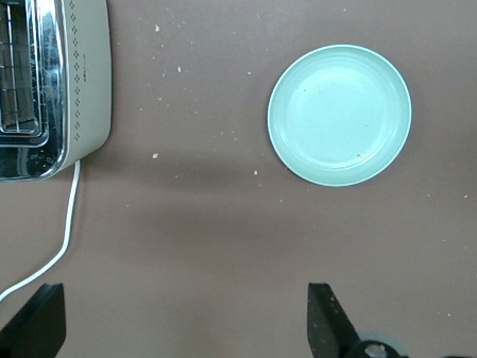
<question>If the camera rolled a half turn around its lens axis, which side of the image would the toaster be on, left or right?</question>
<answer>right</answer>
<question>Pulling the blue plate at [339, 113] toward the side edge of the photo it's closest to: left or right?</question>
<answer>right</answer>
<question>For the toaster to be kept by the crop, which half of the frame should be trimmed off, left or right?</question>
<answer>right</answer>
